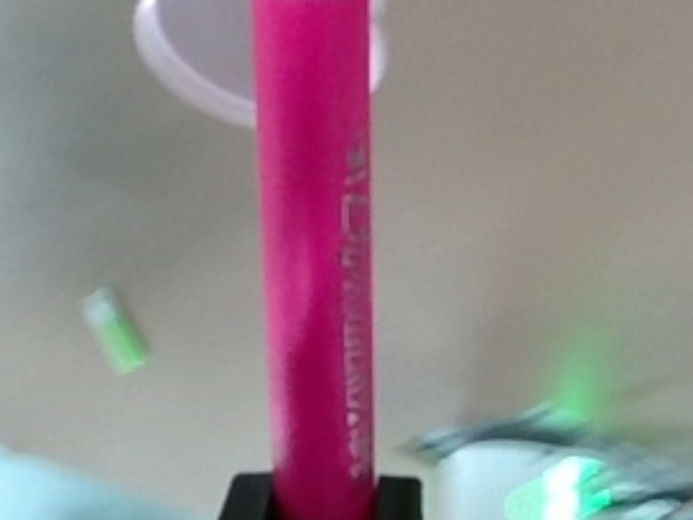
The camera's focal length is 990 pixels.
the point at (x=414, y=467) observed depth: 102.8 centimeters
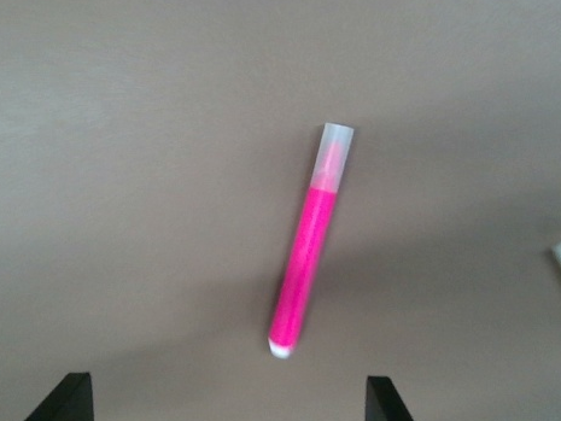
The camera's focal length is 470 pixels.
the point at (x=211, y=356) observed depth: 27.9 centimeters
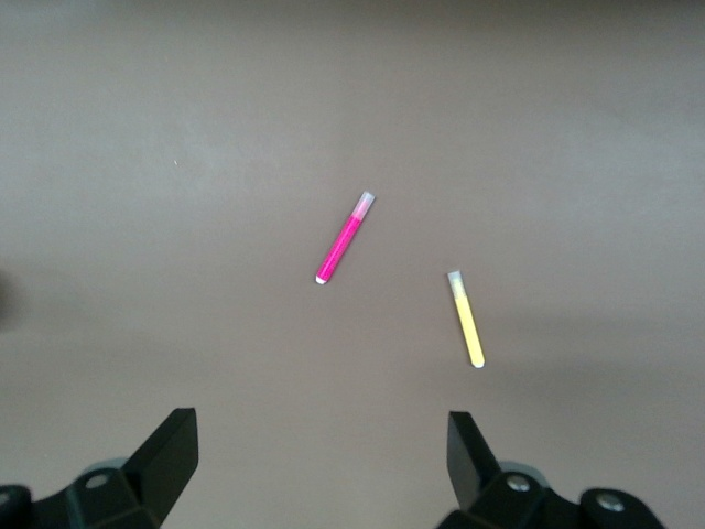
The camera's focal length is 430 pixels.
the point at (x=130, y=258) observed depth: 57.8 centimeters
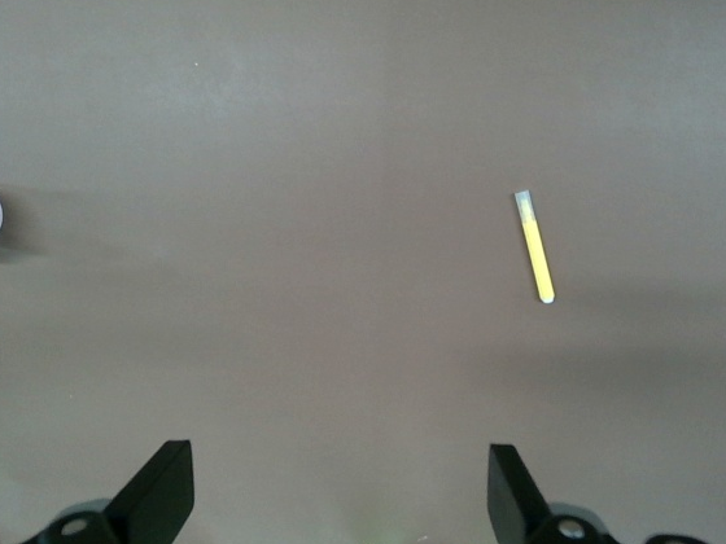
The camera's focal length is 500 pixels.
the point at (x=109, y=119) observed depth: 59.7 centimeters
